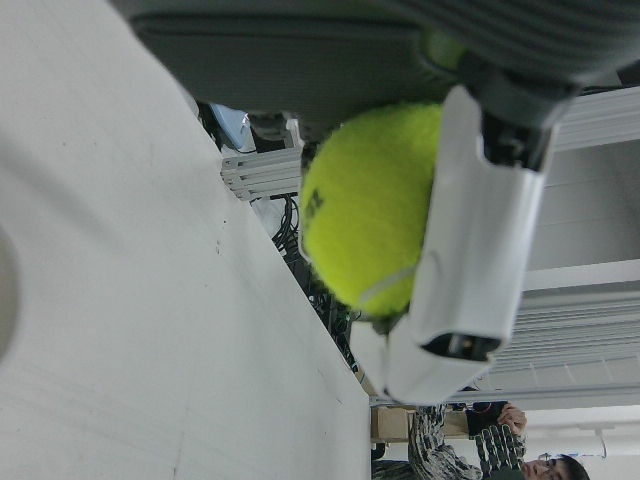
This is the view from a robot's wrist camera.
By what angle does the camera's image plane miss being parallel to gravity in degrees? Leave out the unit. 14
